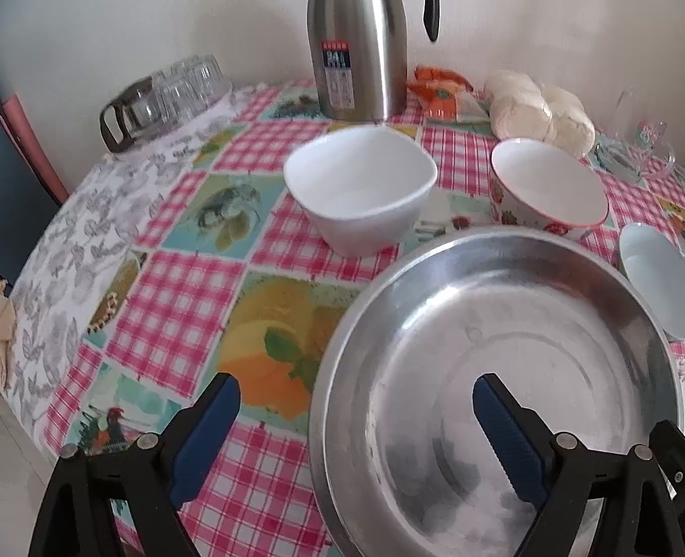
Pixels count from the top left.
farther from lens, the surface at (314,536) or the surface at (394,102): The surface at (394,102).
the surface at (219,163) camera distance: 355 mm.
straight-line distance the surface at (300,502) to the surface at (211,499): 63 mm.
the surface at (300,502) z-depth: 154 mm.
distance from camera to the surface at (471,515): 111 mm.
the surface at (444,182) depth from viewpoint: 292 mm.
